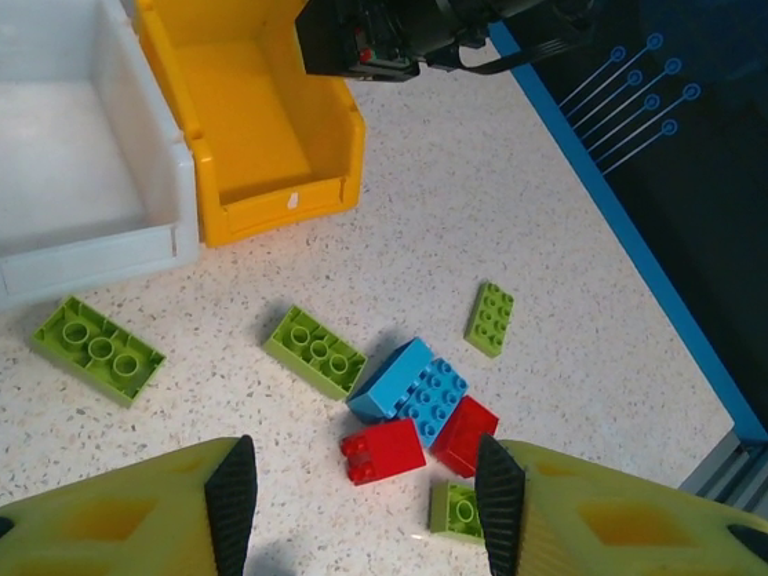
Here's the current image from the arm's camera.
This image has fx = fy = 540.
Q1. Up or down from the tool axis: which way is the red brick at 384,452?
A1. Down.

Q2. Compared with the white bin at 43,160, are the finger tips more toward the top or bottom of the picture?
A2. Bottom.

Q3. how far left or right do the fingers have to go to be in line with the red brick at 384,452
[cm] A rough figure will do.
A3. Right 1 cm.

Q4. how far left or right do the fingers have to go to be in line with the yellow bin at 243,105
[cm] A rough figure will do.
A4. Left 10 cm.

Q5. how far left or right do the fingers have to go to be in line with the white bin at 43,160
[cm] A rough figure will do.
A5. Left 21 cm.

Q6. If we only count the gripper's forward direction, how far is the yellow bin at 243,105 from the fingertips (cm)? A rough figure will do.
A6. 38 cm.

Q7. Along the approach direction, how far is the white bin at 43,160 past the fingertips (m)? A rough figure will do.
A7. 0.27 m.

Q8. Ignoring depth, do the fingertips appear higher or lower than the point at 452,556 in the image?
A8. Higher.

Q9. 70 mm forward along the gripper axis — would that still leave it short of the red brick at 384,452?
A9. Yes.

